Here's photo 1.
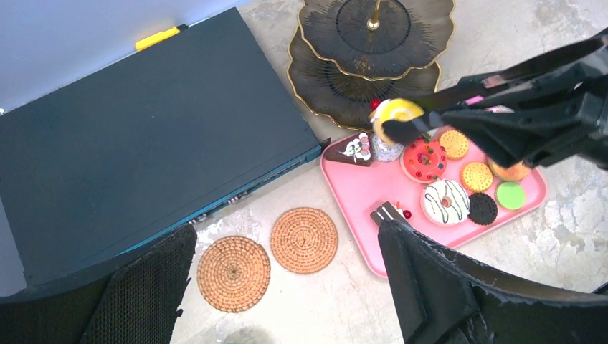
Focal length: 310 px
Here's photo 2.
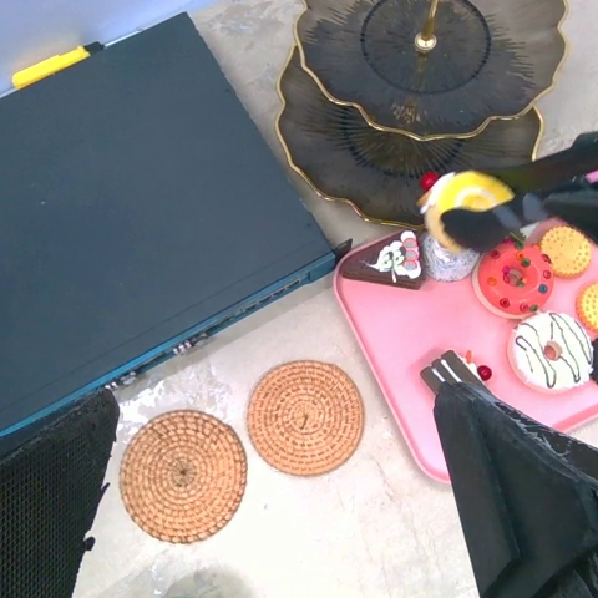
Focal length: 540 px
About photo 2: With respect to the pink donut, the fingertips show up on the left side of the frame.
